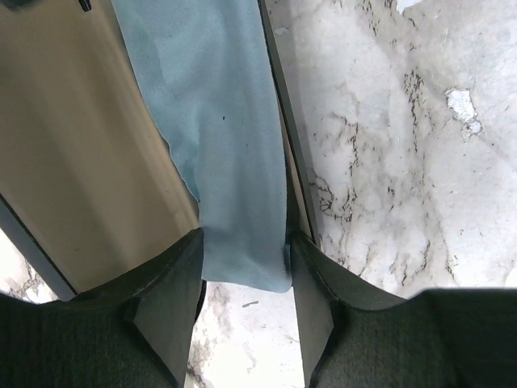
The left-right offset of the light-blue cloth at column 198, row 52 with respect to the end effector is 1.8 cm to the left.
